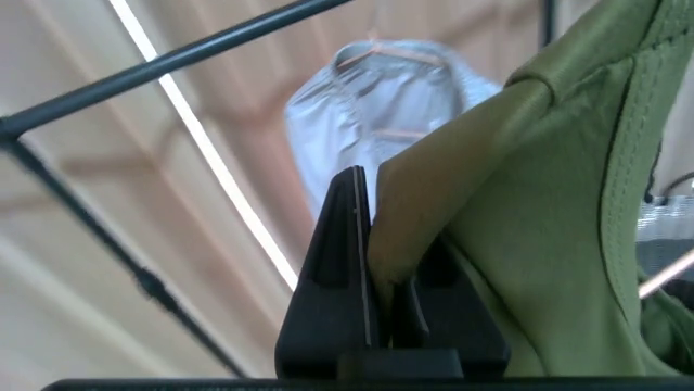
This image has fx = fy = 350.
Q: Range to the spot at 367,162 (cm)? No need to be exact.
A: Approximately 60 cm
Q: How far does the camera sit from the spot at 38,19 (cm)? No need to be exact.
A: Approximately 53 cm
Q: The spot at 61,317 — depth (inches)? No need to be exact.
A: Approximately 34 in
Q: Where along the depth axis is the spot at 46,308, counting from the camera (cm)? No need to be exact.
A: Approximately 83 cm
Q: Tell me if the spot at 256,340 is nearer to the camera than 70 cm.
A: No
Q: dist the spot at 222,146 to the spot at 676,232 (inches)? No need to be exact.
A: Approximately 43 in
